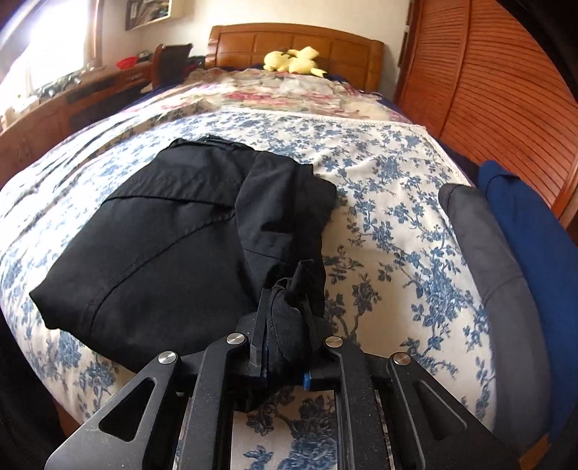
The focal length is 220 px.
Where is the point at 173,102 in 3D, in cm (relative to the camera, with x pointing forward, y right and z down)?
(77.6, -49.6, -62.3)

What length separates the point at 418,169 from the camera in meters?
0.41

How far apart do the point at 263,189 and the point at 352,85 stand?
5.921 ft

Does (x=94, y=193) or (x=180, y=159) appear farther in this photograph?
(x=94, y=193)

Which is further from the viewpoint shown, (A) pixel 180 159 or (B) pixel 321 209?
(B) pixel 321 209

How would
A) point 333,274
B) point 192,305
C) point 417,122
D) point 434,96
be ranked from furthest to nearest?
point 417,122 → point 434,96 → point 333,274 → point 192,305

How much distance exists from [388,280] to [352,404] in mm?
197

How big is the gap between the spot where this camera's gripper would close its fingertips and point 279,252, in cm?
2.9

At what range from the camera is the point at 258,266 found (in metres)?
0.13

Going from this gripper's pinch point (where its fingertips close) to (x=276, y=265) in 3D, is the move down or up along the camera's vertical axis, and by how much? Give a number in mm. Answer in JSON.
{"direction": "up", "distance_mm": 22}

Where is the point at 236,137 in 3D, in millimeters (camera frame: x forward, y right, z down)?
(475, -109, -240)

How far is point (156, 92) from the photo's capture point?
3.086ft

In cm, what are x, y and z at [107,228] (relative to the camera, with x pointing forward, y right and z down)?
(13.5, -13.9, -0.9)

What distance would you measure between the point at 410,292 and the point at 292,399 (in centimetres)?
15.9

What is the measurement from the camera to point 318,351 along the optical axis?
0.241 feet

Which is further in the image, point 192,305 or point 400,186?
point 400,186

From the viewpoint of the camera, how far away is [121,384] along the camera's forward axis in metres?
0.11

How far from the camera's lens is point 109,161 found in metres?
0.38

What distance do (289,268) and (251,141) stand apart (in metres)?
0.41

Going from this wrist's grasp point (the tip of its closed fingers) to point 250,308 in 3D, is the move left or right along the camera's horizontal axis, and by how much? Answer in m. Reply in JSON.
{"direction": "left", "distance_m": 0.019}

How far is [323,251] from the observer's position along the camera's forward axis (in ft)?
0.82

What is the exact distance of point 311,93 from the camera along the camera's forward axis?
106.6 cm

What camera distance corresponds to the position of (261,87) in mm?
1092

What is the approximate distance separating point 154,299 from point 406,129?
72.4cm

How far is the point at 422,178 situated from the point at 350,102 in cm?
74.9

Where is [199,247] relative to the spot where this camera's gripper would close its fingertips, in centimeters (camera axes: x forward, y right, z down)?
(0.8, -5.5, -3.2)

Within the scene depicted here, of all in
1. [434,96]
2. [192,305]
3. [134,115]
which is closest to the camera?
[192,305]
